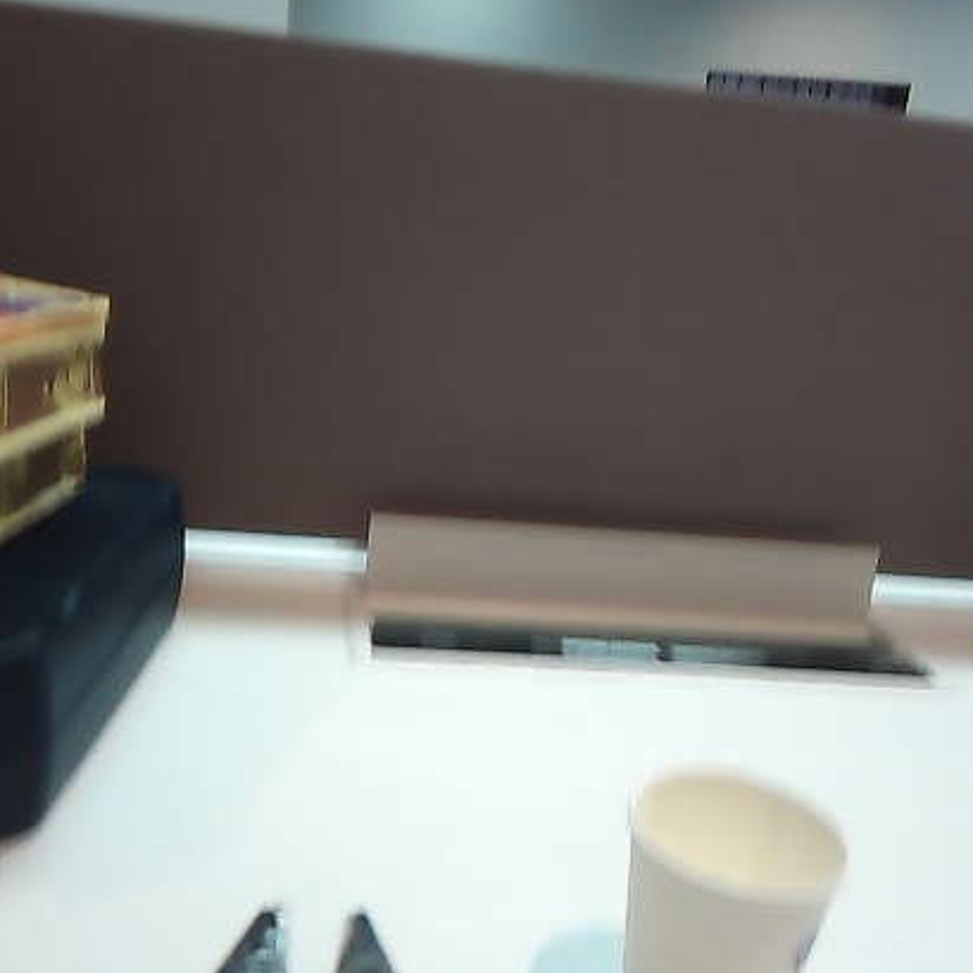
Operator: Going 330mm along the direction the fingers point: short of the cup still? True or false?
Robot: False.
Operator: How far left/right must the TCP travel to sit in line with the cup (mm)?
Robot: right 103
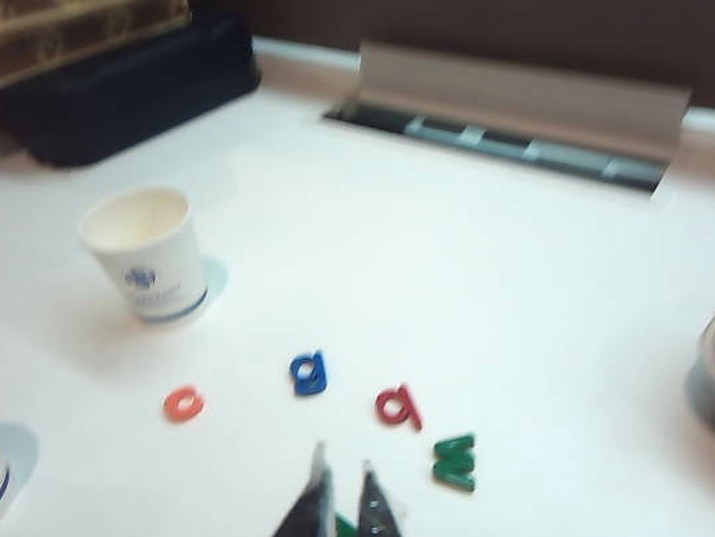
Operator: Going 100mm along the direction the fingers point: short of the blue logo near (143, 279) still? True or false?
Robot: True.
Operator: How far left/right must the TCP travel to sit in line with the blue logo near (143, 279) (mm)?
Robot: left 166
